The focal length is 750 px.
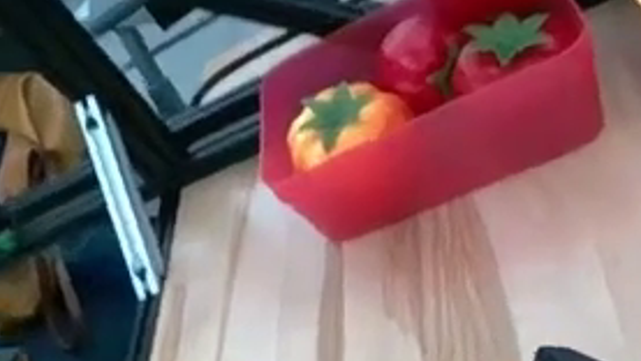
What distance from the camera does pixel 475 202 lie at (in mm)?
442

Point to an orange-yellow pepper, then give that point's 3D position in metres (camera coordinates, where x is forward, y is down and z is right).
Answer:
(343, 121), at (0.445, -0.033, 0.012)

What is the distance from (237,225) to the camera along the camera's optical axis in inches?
21.20

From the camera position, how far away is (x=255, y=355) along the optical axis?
44.1cm

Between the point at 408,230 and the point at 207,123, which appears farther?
the point at 207,123

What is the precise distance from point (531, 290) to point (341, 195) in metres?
0.12

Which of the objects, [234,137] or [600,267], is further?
[234,137]

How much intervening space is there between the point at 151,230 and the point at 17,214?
22.4 cm

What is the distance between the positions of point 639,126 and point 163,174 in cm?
33.9

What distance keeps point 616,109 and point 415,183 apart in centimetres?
11.4

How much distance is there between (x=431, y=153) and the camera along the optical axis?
0.43 m

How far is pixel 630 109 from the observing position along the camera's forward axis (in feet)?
1.43

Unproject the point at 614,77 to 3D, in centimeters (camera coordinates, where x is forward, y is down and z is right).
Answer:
(45.9, -5.6, 16.3)

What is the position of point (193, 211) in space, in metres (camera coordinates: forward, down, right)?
(0.580, 0.025, -0.100)

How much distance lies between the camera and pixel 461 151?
1.399 feet

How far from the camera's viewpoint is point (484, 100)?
403mm

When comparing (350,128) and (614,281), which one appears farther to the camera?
(350,128)

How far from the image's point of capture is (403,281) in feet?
1.40
